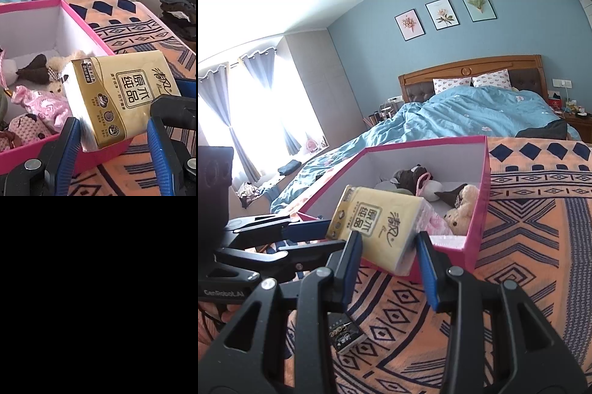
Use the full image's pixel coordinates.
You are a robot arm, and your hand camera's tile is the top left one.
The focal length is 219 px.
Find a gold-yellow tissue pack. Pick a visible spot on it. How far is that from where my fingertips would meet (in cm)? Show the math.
Where the fingertips would meet: pixel (115, 124), depth ≈ 13.1 cm
Gold-yellow tissue pack: pixel (119, 98), depth ≈ 12.1 cm
Ahead = object depth - fingertip depth = 12.1 - 13.1 = -1.0 cm
Right of the fingertips ≈ 0.2 cm
Down from the fingertips ≈ -1.8 cm
Straight-line distance = √(ahead² + right² + down²) = √((-1.0)² + 0.2² + (-1.8)²) = 2.1 cm
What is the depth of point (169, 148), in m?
0.087
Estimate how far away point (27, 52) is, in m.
0.358
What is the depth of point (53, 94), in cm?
25.7
